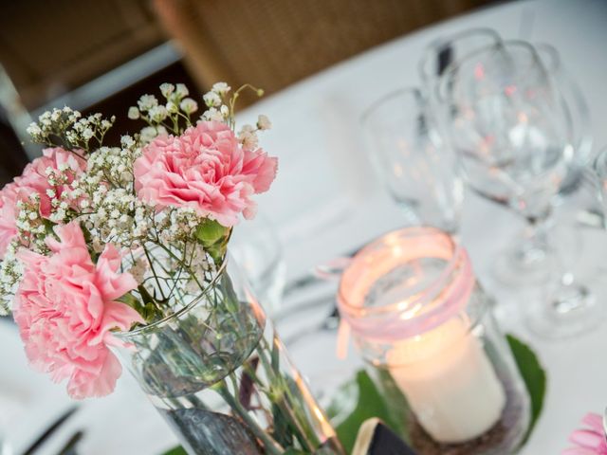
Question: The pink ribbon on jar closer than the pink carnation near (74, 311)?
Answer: no

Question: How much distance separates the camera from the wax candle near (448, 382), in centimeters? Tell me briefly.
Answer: That's 72.7 cm.

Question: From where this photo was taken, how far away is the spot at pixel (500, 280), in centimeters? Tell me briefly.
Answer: Roughly 84.7 cm.

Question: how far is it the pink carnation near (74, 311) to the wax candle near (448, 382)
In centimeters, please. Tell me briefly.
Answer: They're about 24.1 cm apart.

